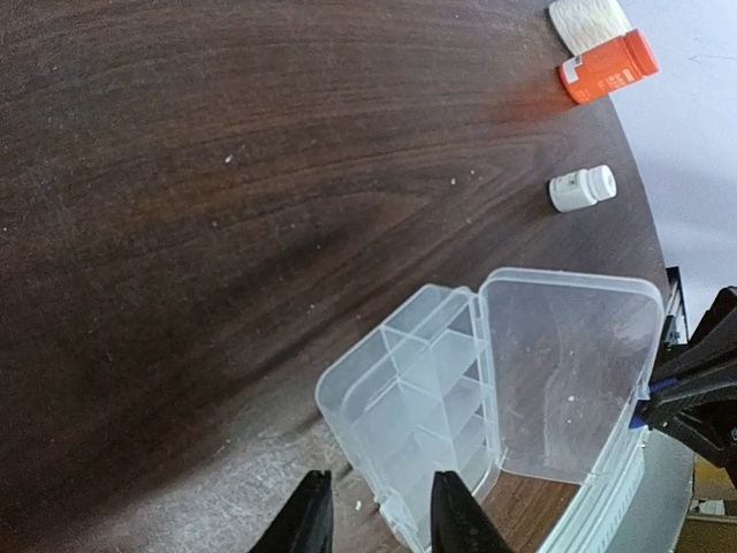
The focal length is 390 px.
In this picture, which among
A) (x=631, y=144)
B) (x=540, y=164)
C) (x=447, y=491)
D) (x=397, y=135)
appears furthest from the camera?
(x=631, y=144)

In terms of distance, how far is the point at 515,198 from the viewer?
257mm

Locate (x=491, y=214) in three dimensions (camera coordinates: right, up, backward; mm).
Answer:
(72, 47, -238)

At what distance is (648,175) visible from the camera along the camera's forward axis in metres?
0.512

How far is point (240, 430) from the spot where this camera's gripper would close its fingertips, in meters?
0.069

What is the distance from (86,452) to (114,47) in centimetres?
16.1

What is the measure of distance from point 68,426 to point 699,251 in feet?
2.523

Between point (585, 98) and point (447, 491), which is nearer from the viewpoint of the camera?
point (447, 491)

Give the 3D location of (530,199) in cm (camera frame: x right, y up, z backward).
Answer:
(11.3, 6.6, -27.0)

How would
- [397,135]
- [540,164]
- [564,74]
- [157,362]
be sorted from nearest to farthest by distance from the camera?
[157,362] < [397,135] < [540,164] < [564,74]

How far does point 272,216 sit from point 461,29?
23.2 centimetres

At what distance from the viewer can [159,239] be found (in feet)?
0.416

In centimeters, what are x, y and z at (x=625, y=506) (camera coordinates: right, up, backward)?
(28.7, -25.3, -33.8)

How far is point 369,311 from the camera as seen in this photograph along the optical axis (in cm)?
17.6

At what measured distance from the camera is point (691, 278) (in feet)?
1.728

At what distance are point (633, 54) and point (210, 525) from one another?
19.12 inches

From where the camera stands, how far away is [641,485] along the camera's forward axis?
37.1 centimetres

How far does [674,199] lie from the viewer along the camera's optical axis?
497mm

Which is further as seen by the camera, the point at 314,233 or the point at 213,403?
the point at 314,233

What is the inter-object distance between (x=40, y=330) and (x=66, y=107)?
8.5 centimetres

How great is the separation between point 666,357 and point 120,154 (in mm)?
565

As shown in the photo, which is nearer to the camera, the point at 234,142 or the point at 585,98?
the point at 234,142

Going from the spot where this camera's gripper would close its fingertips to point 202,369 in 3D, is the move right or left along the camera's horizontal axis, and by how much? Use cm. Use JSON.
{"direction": "left", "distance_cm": 6.6}

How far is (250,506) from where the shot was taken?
0.432 feet

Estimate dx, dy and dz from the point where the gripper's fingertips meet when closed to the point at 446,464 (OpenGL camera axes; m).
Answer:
(0.028, -0.023, -0.061)

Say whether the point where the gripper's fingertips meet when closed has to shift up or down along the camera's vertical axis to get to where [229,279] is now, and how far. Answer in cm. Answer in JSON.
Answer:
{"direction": "up", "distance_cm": 5.6}

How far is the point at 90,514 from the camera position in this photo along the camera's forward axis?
96mm
